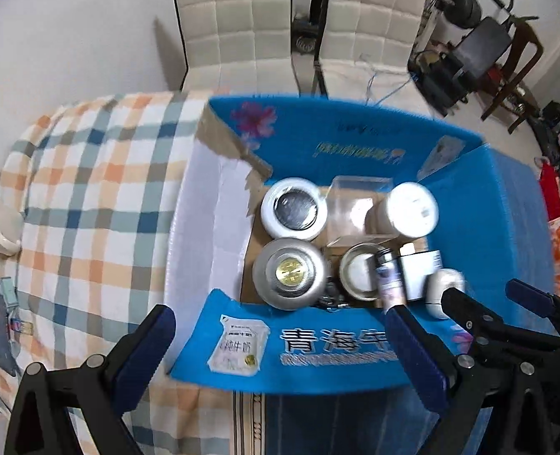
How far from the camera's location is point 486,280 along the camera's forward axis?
215 mm

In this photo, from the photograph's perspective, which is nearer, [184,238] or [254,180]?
[184,238]

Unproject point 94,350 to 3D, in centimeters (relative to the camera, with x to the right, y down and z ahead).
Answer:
(-24.5, 16.1, 24.4)

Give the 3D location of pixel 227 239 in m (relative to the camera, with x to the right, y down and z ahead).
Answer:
(-0.057, 0.013, 0.272)

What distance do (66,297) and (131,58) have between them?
819 mm

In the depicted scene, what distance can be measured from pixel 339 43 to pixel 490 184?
2.769ft

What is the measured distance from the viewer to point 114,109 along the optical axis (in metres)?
0.350

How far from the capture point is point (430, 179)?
294 mm

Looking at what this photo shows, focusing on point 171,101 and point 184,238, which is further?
point 171,101

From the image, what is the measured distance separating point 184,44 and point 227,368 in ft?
3.320

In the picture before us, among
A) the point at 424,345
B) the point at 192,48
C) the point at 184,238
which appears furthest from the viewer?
the point at 192,48

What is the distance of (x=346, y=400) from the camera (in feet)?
0.800

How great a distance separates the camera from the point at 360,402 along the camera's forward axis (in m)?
0.243

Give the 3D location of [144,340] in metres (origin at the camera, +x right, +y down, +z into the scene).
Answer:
(-0.052, 0.043, 0.081)

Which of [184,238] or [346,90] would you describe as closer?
[184,238]

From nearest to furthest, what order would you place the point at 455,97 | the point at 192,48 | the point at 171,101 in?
the point at 171,101 → the point at 192,48 → the point at 455,97

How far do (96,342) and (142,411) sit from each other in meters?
0.109

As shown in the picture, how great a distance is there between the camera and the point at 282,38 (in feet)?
2.462

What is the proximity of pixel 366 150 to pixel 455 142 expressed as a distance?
0.382 feet

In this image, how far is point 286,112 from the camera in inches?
9.38

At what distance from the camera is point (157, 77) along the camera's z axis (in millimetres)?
855

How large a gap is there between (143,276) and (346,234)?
0.839ft

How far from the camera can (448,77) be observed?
3.737 ft
